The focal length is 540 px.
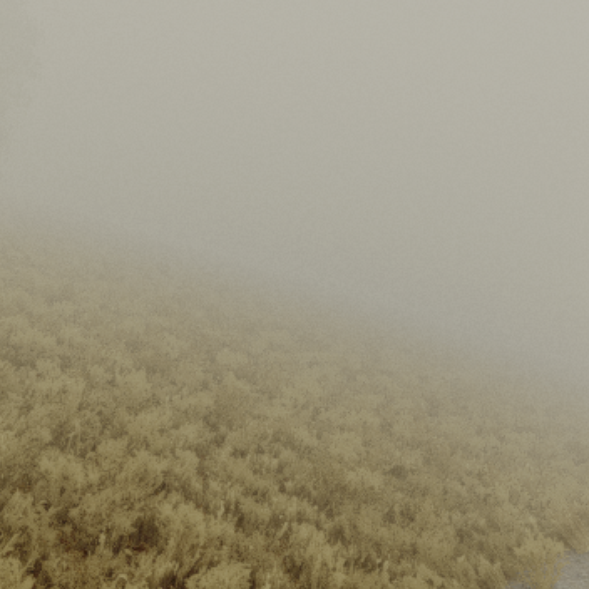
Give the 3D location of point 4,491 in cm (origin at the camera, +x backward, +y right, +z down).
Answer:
(-514, -273, 183)

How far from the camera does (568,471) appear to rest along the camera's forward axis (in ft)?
42.7

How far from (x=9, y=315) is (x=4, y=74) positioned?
106 feet

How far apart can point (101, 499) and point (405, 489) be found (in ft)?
16.8

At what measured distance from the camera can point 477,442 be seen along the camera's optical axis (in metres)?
11.7

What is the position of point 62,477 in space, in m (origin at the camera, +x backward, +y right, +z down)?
(-5.34, -2.27, 1.77)

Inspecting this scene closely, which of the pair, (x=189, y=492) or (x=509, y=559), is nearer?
(x=189, y=492)

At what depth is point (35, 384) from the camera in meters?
7.17

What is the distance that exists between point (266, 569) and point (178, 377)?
16.7ft

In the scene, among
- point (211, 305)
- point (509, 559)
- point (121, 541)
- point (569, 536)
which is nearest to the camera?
point (121, 541)

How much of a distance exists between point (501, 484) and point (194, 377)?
18.9 feet

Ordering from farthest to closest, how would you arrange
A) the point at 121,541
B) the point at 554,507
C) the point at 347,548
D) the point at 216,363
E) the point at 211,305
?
the point at 211,305 → the point at 216,363 → the point at 554,507 → the point at 347,548 → the point at 121,541

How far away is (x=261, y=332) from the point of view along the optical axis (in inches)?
677

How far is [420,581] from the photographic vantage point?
18.5 feet

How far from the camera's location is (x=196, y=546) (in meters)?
5.11

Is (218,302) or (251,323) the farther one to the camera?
(218,302)

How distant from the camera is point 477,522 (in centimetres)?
792

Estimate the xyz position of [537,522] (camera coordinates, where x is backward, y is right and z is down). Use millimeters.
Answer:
(-8641, 3777, 3519)

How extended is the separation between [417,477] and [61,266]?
14821 millimetres

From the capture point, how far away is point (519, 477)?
10.7 meters

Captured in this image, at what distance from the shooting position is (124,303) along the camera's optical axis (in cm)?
1492

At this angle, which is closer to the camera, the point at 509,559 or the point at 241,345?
the point at 509,559
